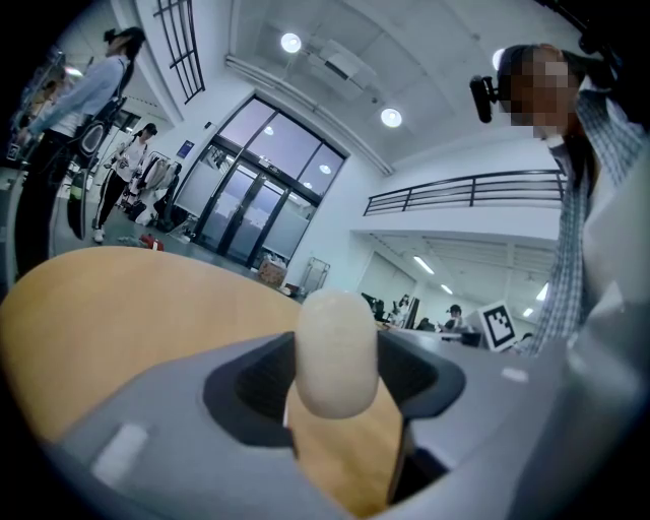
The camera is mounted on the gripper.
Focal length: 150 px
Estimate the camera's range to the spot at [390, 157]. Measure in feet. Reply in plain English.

It's about 12.4 feet away.

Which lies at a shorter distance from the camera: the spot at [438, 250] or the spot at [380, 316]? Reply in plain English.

Looks like the spot at [438, 250].

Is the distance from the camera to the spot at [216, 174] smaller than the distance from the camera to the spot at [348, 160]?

yes

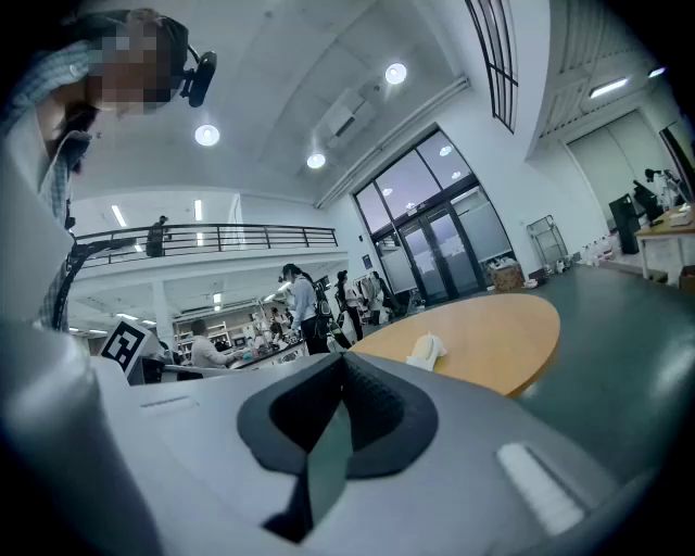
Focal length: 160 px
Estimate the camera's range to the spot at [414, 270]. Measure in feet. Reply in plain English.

It's about 12.8 feet away.

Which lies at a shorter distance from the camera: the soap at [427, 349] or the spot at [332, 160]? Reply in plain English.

Looks like the soap at [427, 349].

